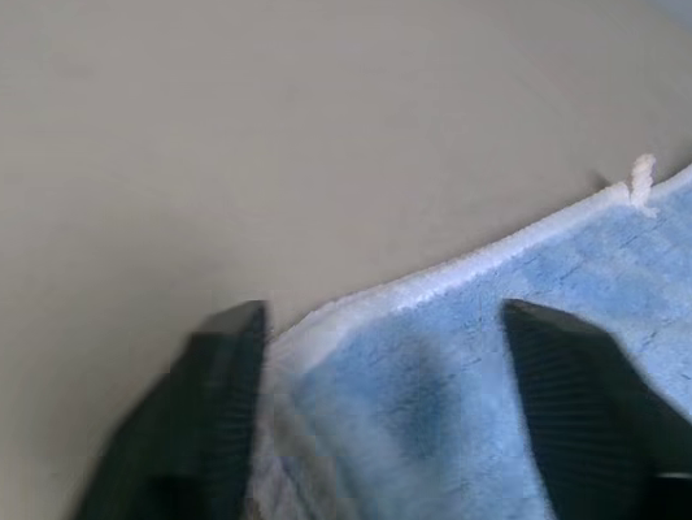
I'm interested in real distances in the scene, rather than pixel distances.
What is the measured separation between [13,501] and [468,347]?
0.113m

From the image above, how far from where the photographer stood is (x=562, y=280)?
18.8 centimetres

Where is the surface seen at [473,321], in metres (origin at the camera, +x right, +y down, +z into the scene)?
(0.038, 0.018, 0.153)

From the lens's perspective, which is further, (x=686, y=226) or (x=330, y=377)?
(x=686, y=226)

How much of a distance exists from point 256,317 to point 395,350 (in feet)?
0.169

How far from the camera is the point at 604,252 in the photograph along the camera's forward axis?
0.691 feet

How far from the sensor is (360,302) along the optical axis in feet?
0.478

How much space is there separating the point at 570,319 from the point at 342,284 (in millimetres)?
81

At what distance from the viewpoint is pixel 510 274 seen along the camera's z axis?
180mm

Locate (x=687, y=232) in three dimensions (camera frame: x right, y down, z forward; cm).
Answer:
(16.3, -1.3, 24.7)

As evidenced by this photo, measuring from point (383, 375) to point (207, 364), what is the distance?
0.209 ft

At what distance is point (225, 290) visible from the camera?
14.5cm

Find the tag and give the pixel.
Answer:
[639,178]

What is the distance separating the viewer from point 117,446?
0.065 metres

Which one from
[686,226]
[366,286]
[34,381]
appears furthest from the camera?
[686,226]

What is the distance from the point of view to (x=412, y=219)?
0.198m

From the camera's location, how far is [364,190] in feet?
0.655

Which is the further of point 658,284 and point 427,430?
point 658,284
